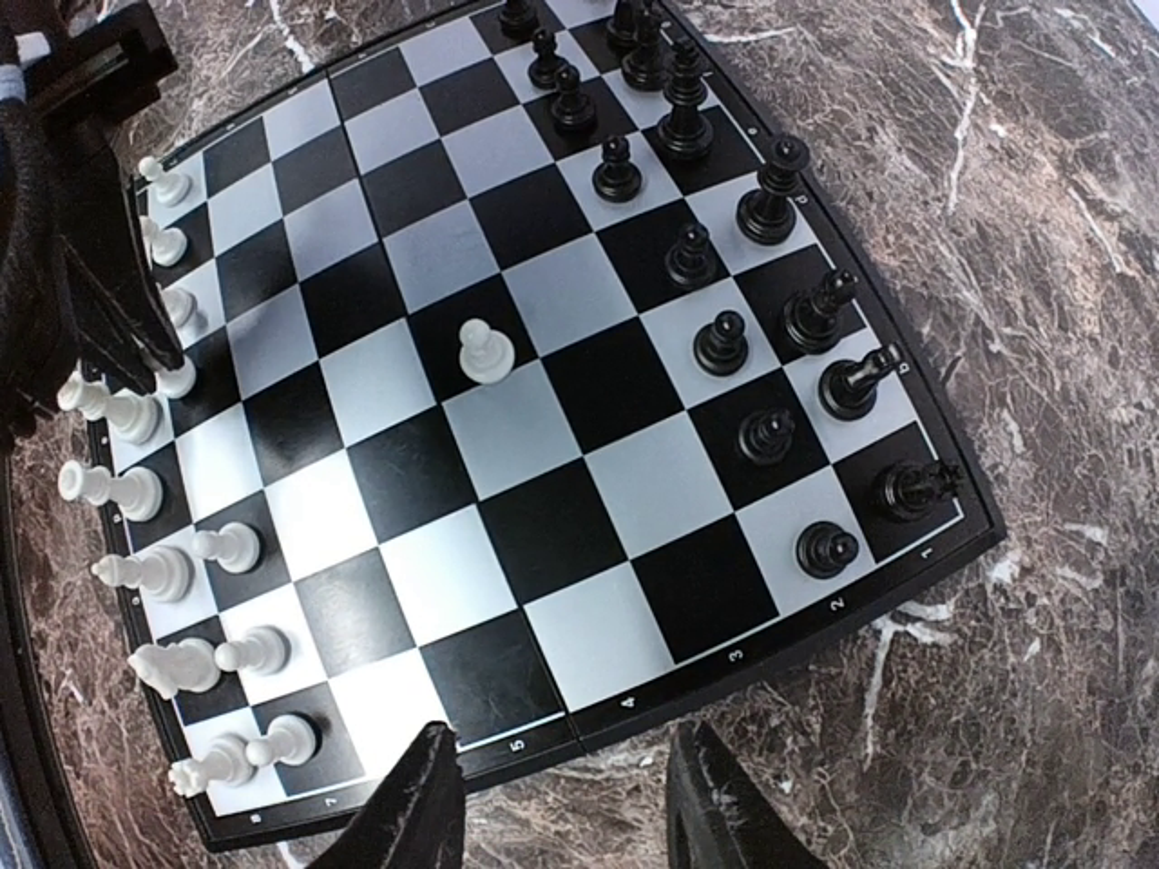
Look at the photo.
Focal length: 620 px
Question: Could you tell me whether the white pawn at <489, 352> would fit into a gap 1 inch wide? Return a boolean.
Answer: true

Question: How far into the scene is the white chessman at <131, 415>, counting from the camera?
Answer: 7.1 inches

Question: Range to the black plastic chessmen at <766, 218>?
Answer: 6.8 inches

